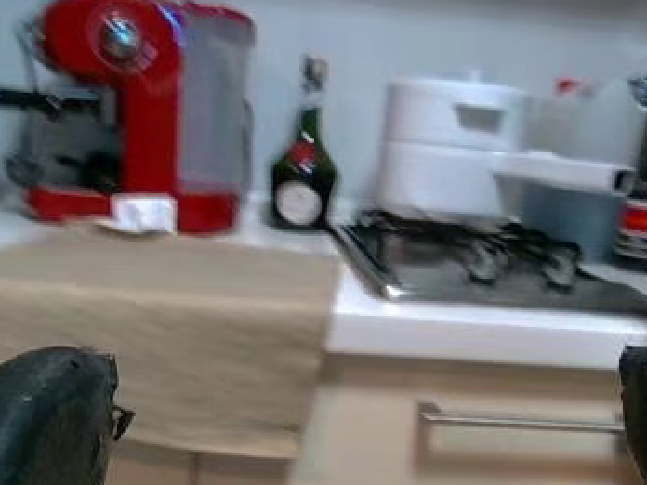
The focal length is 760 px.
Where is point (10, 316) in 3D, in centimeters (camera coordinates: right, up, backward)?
(-21.9, -5.2, -52.0)

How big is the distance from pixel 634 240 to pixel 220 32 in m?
0.547

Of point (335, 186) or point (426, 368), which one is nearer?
point (426, 368)

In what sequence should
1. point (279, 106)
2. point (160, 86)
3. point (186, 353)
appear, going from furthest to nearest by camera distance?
point (279, 106) → point (160, 86) → point (186, 353)

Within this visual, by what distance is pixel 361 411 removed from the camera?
579 millimetres

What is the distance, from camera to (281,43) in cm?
102.5

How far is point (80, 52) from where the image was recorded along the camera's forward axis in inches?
32.28

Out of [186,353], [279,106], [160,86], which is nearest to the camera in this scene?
[186,353]

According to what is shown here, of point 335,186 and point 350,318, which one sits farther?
point 335,186

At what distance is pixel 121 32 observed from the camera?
817 mm

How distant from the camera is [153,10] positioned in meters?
0.819

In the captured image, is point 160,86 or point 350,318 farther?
point 160,86

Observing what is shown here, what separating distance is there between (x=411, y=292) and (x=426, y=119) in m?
0.305

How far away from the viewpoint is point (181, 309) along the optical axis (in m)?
0.537

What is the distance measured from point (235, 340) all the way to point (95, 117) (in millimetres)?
472

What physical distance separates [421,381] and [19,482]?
0.531 meters

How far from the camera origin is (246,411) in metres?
0.547

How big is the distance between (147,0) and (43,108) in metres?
0.185

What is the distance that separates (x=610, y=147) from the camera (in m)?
0.973

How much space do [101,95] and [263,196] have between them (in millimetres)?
283

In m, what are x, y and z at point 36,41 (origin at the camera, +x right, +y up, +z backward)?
(-0.317, 0.220, -0.842)

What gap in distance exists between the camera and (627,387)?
10.2 cm

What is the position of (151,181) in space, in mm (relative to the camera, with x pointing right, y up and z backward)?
(-193, 67, -849)
